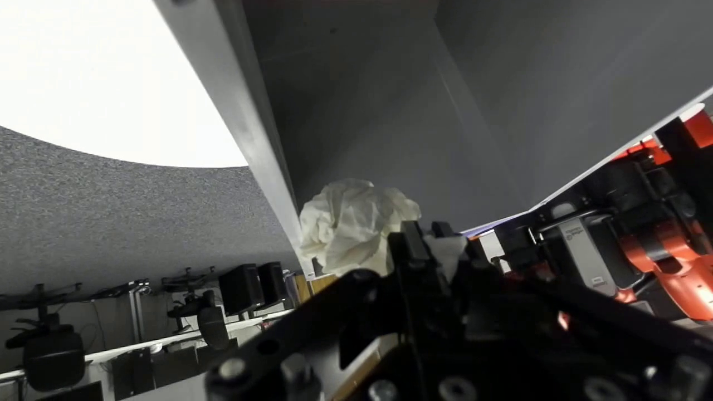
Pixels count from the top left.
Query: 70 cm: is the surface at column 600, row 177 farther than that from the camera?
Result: Yes.
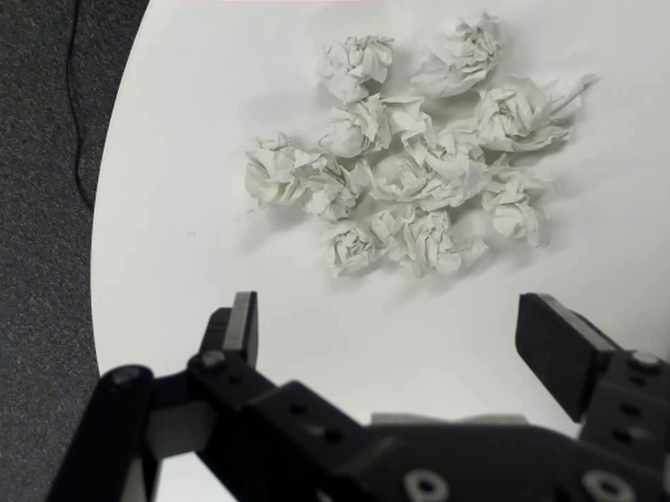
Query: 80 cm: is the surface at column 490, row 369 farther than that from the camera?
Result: No.
